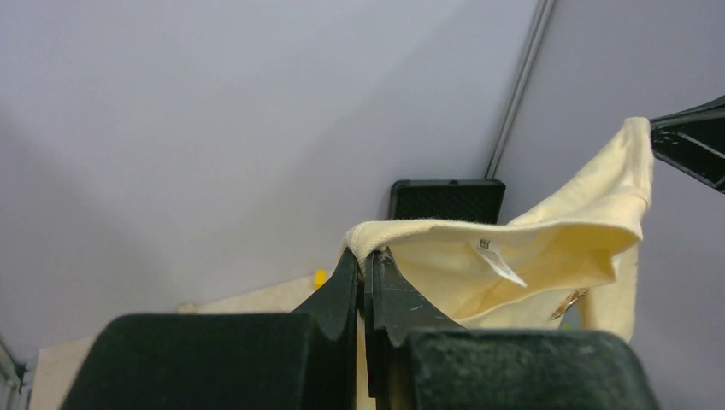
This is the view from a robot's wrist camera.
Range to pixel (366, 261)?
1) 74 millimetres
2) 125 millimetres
2

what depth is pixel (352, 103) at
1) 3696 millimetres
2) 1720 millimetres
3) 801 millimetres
3

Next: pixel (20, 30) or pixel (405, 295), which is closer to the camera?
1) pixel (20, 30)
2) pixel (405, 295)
2

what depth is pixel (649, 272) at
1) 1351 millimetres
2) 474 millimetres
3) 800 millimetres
3

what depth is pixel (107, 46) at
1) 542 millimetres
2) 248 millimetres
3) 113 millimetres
1

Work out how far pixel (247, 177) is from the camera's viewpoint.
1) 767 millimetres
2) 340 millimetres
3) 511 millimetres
1

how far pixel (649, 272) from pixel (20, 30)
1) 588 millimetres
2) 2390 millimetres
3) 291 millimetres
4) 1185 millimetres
4

